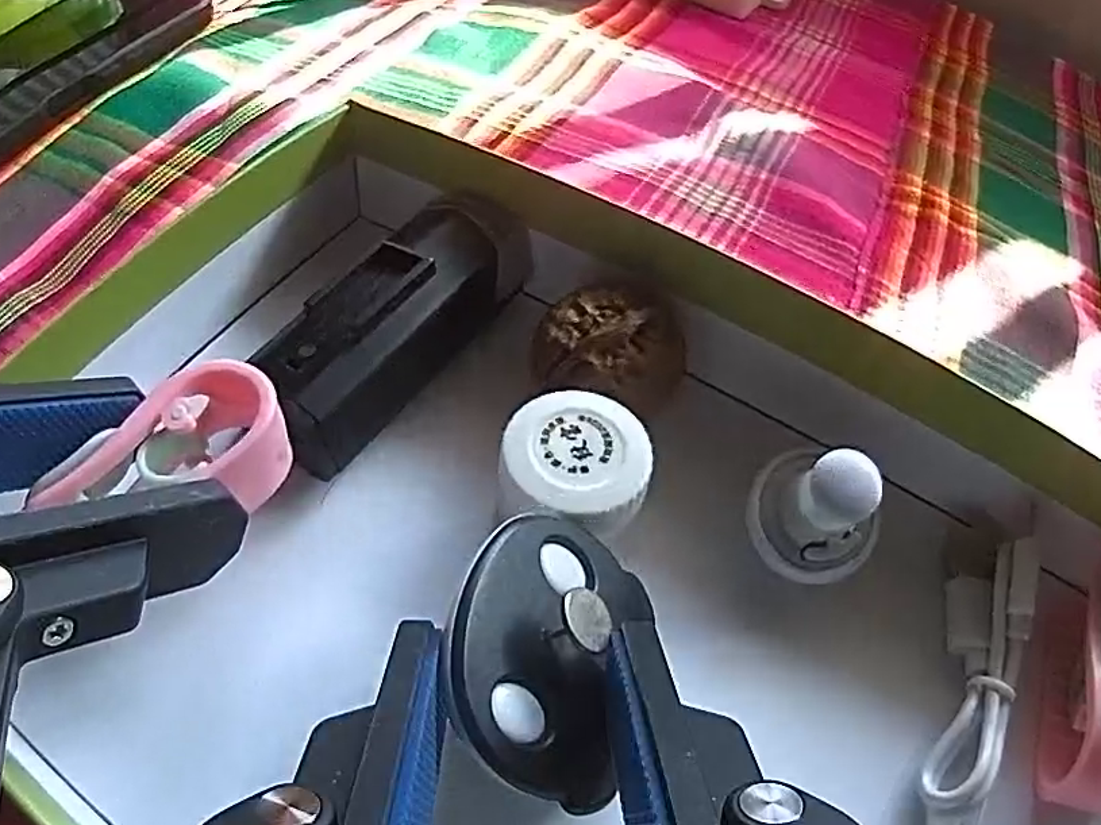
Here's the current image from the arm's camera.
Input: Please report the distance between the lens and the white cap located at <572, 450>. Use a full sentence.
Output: The camera is separated from the white cap located at <572, 450> by 144 millimeters.
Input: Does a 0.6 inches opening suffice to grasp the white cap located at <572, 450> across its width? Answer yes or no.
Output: no
